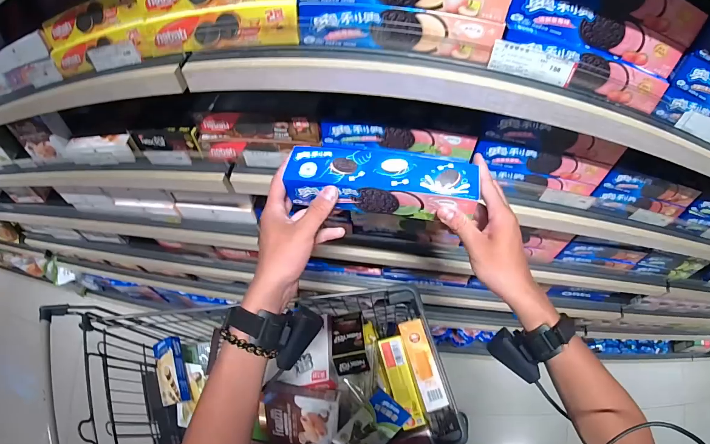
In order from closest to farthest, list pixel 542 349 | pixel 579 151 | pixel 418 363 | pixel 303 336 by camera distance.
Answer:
pixel 542 349
pixel 303 336
pixel 579 151
pixel 418 363

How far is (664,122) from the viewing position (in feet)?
1.113

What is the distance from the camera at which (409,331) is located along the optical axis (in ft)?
2.431

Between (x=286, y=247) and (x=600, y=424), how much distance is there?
366 mm

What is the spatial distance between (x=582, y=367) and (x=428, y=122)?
346 mm

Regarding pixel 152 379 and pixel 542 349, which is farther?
pixel 152 379

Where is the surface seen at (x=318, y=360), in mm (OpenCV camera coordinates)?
(-80, 283, 739)

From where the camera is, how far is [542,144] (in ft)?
1.474

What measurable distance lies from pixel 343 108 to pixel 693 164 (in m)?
0.498

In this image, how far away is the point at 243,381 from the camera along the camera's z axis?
323 mm

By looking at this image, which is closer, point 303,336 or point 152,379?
point 303,336

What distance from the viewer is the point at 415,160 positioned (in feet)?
1.300

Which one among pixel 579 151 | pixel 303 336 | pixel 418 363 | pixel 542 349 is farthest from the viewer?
pixel 418 363

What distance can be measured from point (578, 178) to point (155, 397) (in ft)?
3.114

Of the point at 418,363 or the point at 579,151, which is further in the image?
the point at 418,363

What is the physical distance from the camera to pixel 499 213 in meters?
0.360

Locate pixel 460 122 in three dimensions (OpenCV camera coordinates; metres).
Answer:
(0.134, -0.133, 0.466)

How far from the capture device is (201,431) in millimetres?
294

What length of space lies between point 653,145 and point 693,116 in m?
0.076

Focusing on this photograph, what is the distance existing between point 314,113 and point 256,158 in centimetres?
13.4

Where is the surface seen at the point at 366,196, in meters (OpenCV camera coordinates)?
(0.012, -0.027, 0.398)

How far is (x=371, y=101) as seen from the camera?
0.458m

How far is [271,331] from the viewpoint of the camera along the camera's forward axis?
0.349 metres
